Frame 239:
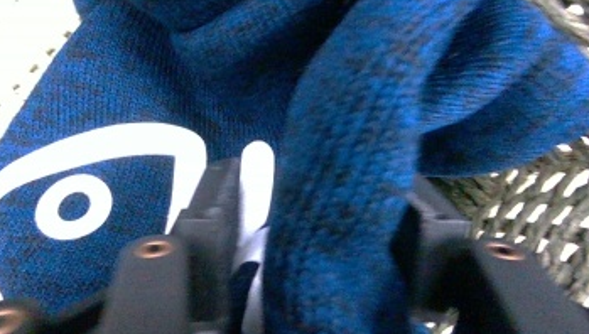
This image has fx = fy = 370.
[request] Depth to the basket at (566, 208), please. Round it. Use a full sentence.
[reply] The camera is separated from the basket at (566, 208) by 13 cm.
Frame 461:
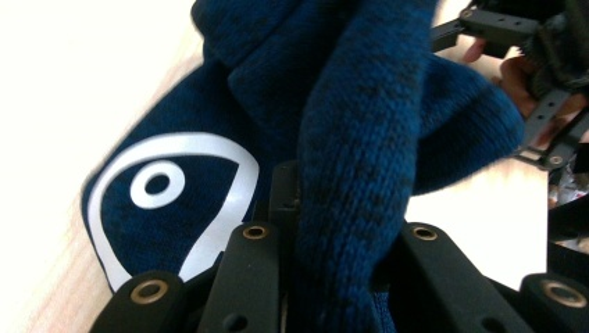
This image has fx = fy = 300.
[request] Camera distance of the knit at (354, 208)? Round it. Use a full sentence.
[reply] Along the camera's viewing axis, the knit at (354, 208) is 7 cm out.
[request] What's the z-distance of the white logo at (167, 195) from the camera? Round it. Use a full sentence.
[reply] The white logo at (167, 195) sits 16 cm from the camera.
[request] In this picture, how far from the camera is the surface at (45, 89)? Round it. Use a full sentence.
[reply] Looking through the camera, the surface at (45, 89) is about 15 cm away.
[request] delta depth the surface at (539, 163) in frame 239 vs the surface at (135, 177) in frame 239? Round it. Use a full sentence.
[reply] Behind the surface at (135, 177) in frame 239, at a greater camera distance, sits the surface at (539, 163) in frame 239, by 4 cm.
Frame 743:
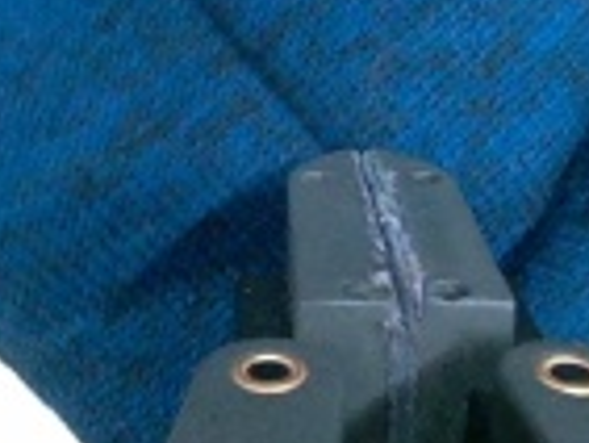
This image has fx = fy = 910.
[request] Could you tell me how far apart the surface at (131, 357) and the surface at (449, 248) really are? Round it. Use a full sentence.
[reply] The surface at (131, 357) and the surface at (449, 248) sit about 4 cm from each other.
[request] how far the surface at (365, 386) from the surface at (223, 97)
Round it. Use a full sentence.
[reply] The vector from the surface at (365, 386) to the surface at (223, 97) has a length of 4 cm.
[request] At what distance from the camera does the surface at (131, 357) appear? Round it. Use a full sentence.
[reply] The surface at (131, 357) has a depth from the camera of 10 cm.
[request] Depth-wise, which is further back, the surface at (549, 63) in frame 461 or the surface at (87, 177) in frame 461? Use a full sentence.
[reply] In terms of distance to the camera, between the surface at (549, 63) in frame 461 and the surface at (87, 177) in frame 461 the larger belongs to the surface at (549, 63) in frame 461.
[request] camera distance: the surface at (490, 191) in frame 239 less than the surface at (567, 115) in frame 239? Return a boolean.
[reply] False
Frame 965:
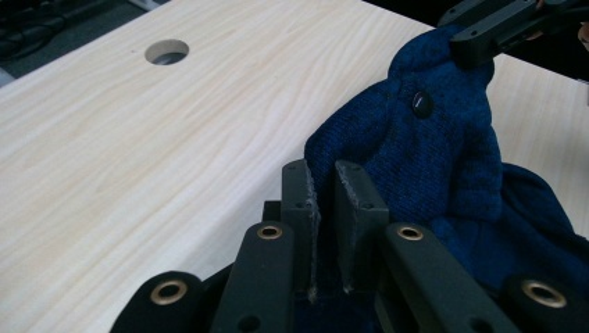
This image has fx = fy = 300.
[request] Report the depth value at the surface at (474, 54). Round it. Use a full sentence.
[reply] The depth of the surface at (474, 54) is 16 cm.
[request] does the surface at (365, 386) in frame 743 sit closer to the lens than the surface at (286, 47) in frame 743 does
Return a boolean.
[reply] True
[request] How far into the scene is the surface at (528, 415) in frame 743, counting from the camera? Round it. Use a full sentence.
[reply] The surface at (528, 415) in frame 743 has a depth from the camera of 6 cm.
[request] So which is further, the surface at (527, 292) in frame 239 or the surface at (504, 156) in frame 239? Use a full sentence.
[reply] Of the surface at (527, 292) in frame 239 and the surface at (504, 156) in frame 239, the more remote from the camera is the surface at (504, 156) in frame 239.
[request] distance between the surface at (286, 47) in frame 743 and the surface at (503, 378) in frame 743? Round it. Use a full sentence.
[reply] The direct distance between the surface at (286, 47) in frame 743 and the surface at (503, 378) in frame 743 works out to 5 cm.
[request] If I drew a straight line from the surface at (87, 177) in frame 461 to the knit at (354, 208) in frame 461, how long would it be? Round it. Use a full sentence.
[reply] distance from the surface at (87, 177) in frame 461 to the knit at (354, 208) in frame 461 is roughly 14 cm
